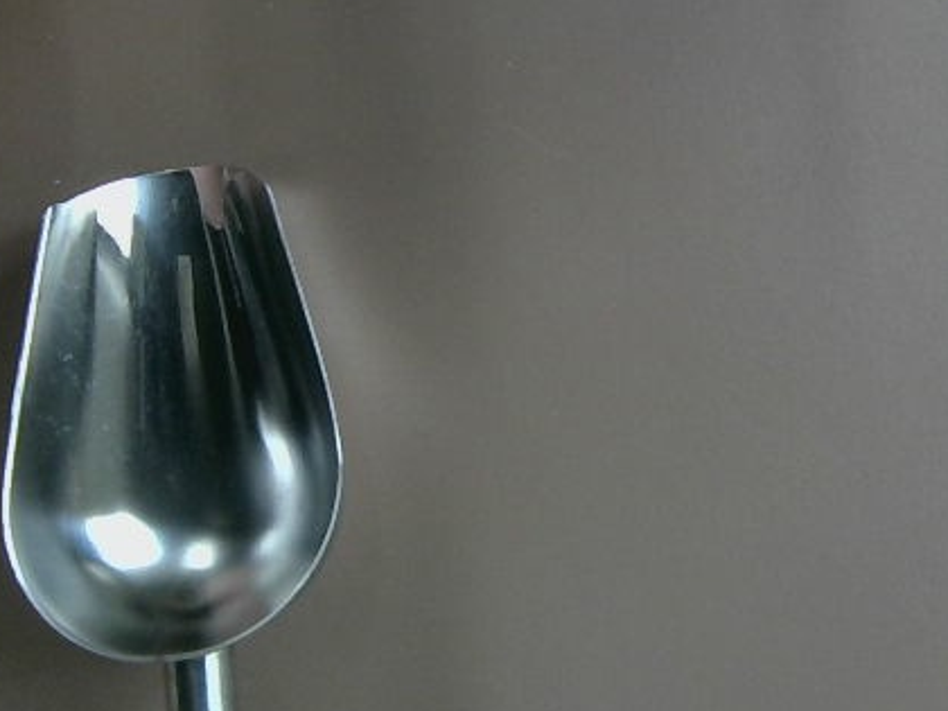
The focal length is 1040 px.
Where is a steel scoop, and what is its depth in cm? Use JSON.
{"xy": [172, 427], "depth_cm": 31.4}
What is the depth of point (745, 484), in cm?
33.9
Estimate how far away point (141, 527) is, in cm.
30.8
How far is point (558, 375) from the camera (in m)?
0.34
